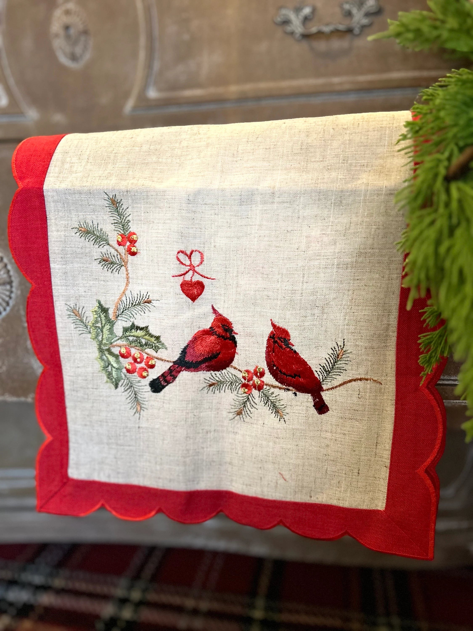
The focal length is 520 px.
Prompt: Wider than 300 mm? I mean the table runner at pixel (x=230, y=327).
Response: Yes.

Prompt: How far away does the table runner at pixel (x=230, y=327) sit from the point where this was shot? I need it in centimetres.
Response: 49.6 cm from the camera.

